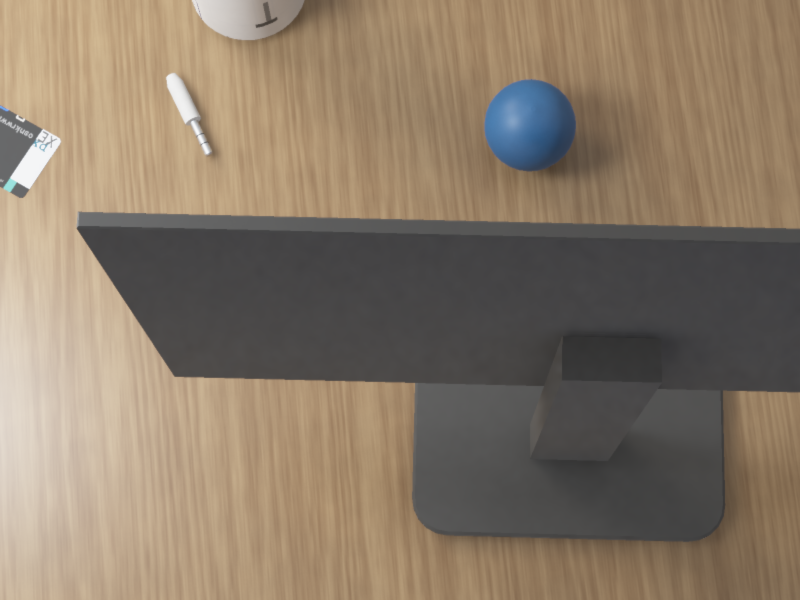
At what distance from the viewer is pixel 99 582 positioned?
1184mm

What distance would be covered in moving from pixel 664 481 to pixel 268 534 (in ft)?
0.923

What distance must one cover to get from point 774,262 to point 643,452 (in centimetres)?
42.2

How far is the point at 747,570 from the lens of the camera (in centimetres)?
118.3

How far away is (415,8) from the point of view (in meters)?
1.292

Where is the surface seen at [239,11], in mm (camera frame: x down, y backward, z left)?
(-210, -1230, 117)

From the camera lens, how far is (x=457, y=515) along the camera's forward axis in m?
1.184

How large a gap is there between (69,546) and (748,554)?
478 millimetres

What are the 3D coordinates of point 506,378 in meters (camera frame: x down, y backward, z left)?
(0.049, -1.059, -0.067)

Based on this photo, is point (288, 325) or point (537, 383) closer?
point (288, 325)

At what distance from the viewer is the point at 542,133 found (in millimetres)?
1200

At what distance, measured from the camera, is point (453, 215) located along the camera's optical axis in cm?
125.0

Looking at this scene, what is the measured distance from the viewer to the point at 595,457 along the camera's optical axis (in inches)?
46.44

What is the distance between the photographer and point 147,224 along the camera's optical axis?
0.767m

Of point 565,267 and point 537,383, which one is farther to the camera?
point 537,383

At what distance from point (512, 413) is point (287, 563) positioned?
0.626 feet

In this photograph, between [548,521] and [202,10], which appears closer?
[548,521]
